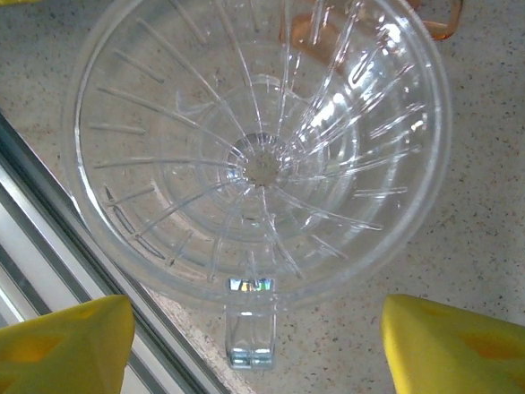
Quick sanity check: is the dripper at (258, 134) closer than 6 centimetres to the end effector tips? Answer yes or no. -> No.
